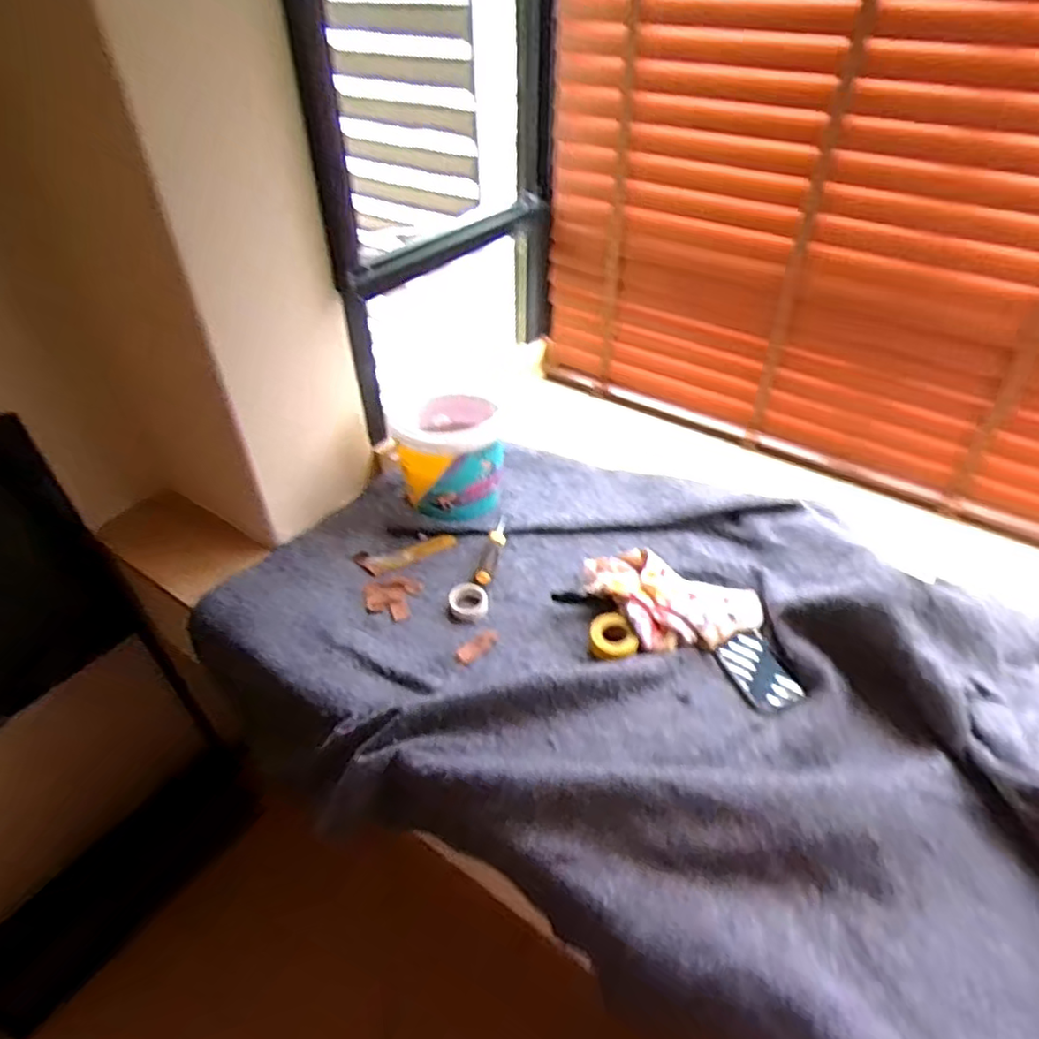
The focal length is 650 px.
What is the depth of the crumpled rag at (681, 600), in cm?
99.3
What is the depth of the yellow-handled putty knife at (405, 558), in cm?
113.6
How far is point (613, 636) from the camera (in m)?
0.934
